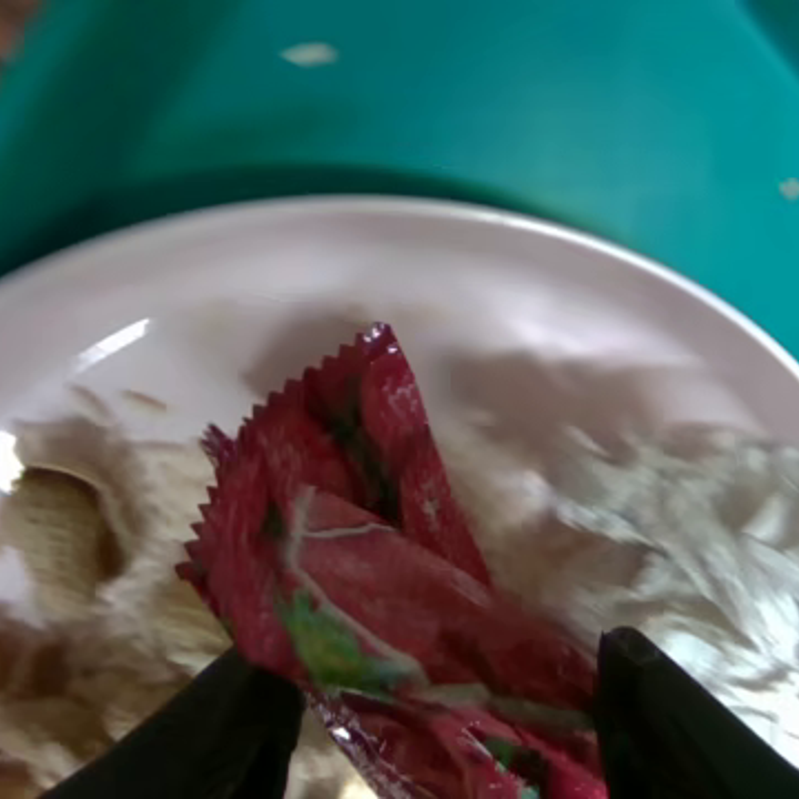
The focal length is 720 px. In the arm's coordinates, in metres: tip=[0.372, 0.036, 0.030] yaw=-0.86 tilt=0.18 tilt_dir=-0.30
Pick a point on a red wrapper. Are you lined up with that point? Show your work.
Red wrapper: pixel (334, 569)
Spot straight below the gripper: (447, 656)
Error right in the picture ≈ -0.014 m
Error up in the picture ≈ 0.017 m
Picture right, in the arm's axes = (cos(yaw), sin(yaw)) = (cos(-0.86), sin(-0.86)) = (0.652, -0.758)
Picture up, in the arm's axes = (-sin(yaw), cos(yaw)) = (0.758, 0.652)
Move = error right × picture right + error up × picture up = -0.014 × (0.652, -0.758) + 0.017 × (0.758, 0.652) = (0.004, 0.022) m
Target = tip + move = (0.372, 0.036) + (0.004, 0.022) = (0.376, 0.058) m
Distance to move = √(0.004² + 0.022²) = 0.022 m
Lined up (within 0.02 m)? 0.022 ≥ 0.02, so no
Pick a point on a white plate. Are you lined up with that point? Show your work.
White plate: pixel (187, 309)
Spot straight below the gripper: (447, 656)
Error right in the picture ≈ -0.034 m
Error up in the picture ≈ 0.041 m
Picture right, in the arm's axes = (cos(yaw), sin(yaw)) = (cos(-0.86), sin(-0.86)) = (0.652, -0.758)
Picture up, in the arm's axes = (-sin(yaw), cos(yaw)) = (0.758, 0.652)
Move = error right × picture right + error up × picture up = -0.034 × (0.652, -0.758) + 0.041 × (0.758, 0.652) = (0.009, 0.053) m
Target = tip + move = (0.372, 0.036) + (0.009, 0.053) = (0.381, 0.089) m
Distance to move = √(0.009² + 0.053²) = 0.054 m
Lined up (within 0.02 m)? 0.054 ≥ 0.02, so no
